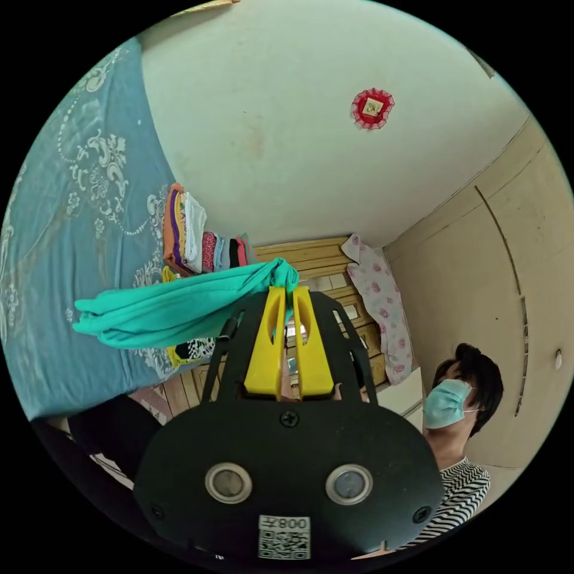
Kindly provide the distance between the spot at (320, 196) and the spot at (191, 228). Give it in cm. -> 124.0 cm
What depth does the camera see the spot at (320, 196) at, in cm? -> 149.5 cm
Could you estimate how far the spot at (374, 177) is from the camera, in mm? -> 1287 mm
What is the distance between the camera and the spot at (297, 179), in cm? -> 122.0 cm
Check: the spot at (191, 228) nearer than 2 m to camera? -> yes
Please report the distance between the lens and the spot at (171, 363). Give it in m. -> 0.592 m
